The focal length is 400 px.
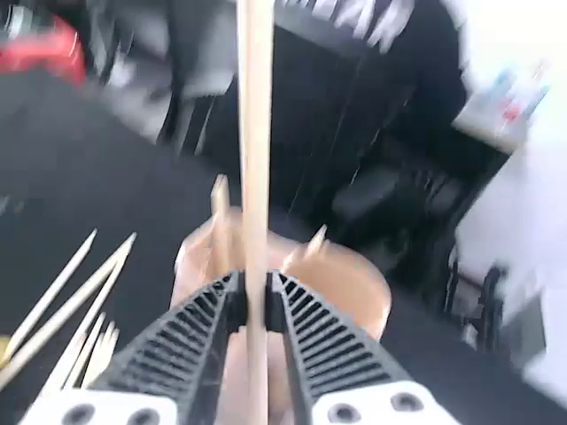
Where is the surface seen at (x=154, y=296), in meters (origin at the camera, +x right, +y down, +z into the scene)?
(-0.128, 0.092, 0.416)

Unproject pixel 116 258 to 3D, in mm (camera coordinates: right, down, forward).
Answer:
(-176, 56, 439)

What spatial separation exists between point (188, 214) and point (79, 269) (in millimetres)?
147

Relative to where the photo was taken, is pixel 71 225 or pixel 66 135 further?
pixel 66 135

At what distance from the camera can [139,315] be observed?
1.294ft

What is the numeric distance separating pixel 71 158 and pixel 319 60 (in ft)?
1.450

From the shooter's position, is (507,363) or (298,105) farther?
(298,105)

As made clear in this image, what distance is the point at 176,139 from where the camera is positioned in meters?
0.827

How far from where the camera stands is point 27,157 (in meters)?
0.517

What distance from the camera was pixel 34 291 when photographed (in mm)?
383

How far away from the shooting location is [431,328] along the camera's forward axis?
1.624 feet

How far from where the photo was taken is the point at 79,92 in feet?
2.178

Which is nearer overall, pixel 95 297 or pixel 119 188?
pixel 95 297

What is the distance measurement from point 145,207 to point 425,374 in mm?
382

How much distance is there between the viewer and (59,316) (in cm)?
37.2

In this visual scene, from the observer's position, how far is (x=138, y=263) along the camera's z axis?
442 mm

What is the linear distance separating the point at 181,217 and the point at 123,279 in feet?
0.385

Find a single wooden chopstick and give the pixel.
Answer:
(255, 132)
